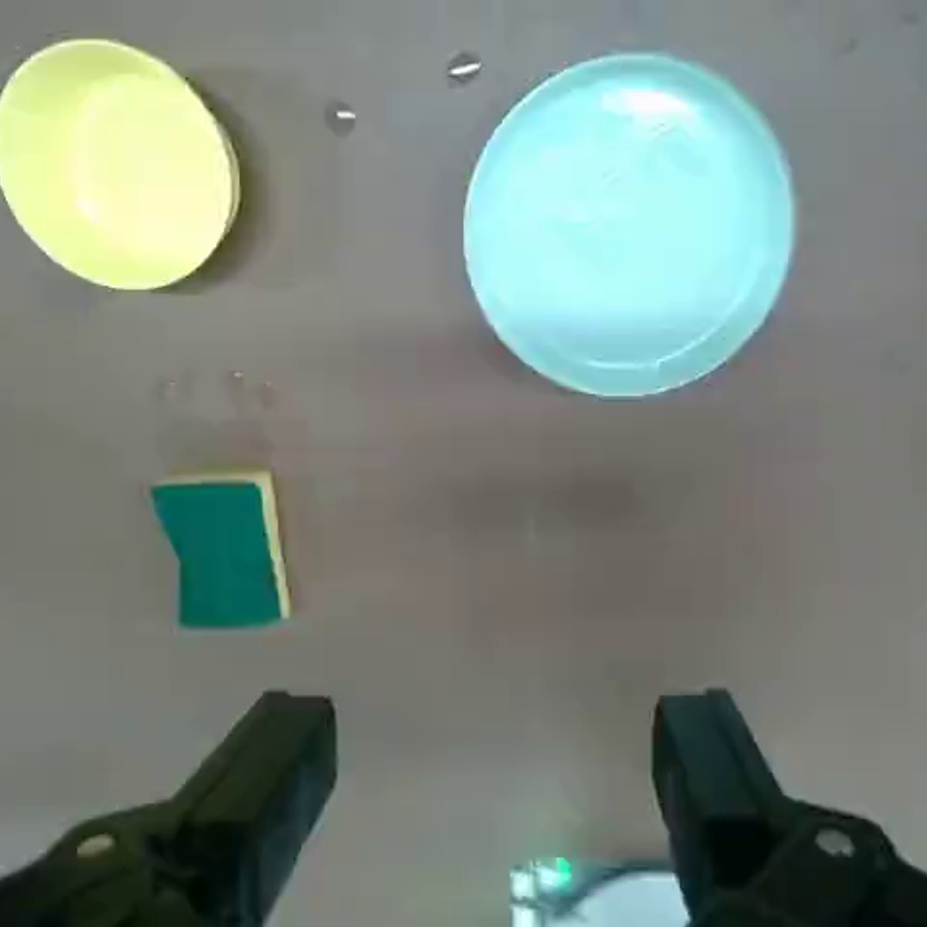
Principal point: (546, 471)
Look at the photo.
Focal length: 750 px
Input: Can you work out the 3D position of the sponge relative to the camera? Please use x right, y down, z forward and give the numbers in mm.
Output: (-202, 28, 462)
